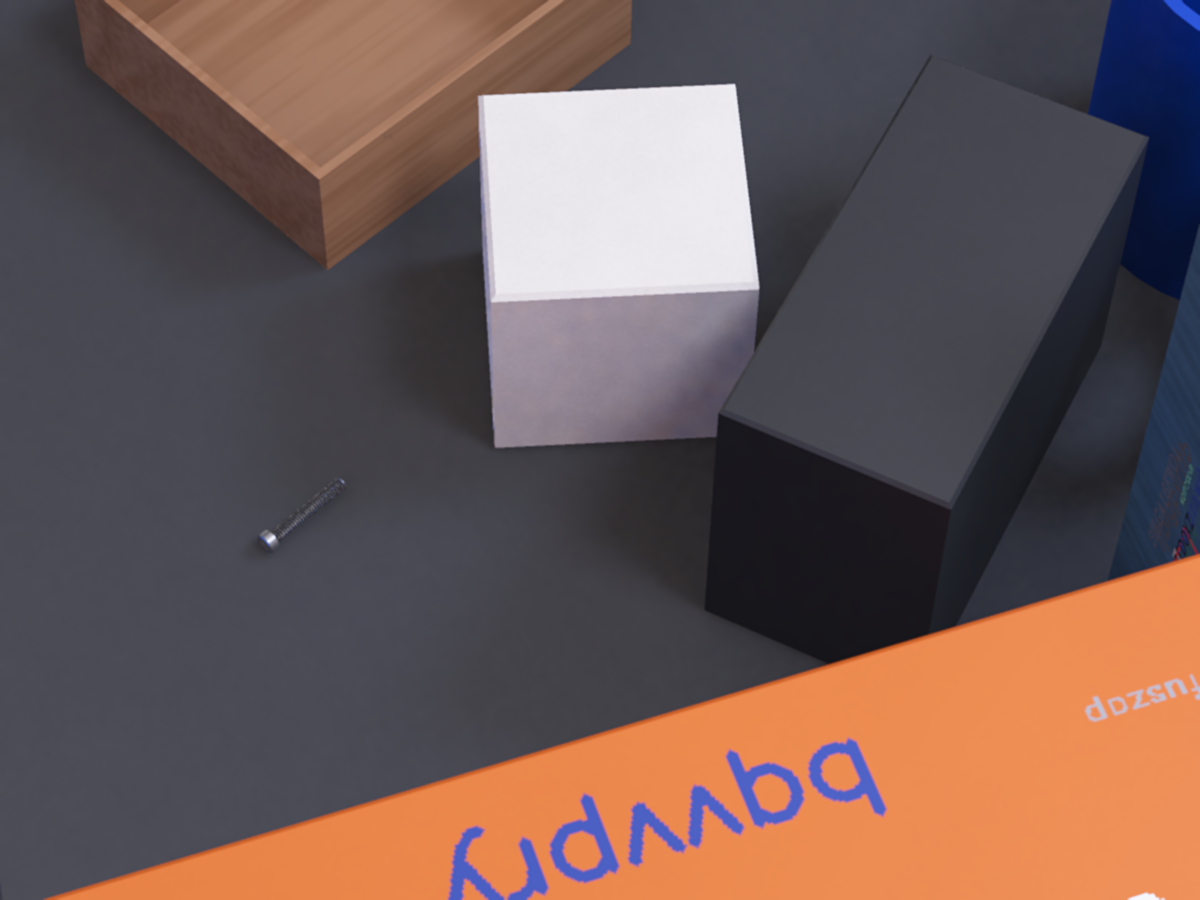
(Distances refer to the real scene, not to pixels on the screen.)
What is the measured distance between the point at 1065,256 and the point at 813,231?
10.3 cm

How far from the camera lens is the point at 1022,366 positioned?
62.2 cm

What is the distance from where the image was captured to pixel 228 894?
0.311 meters

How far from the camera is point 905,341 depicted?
2.051ft

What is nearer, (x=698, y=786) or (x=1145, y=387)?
(x=698, y=786)

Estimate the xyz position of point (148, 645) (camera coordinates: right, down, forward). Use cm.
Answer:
(-9.1, 3.9, 66.9)

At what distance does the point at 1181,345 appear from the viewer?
1.875ft

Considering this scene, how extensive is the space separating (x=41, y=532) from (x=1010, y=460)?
0.199 m

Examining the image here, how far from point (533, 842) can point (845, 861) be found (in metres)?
0.030

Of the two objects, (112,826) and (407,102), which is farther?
(407,102)

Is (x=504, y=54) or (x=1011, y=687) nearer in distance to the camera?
(x=1011, y=687)

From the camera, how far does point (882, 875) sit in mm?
313

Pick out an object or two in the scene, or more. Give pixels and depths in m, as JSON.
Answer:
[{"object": "box", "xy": [918, 368], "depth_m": 0.622}]

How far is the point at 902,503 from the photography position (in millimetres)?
611

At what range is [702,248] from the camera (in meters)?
0.660

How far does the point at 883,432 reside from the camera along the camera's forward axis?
61.3 centimetres

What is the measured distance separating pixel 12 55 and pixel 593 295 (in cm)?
17.8

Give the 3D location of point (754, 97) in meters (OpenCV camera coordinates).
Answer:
(0.035, -0.080, 0.752)
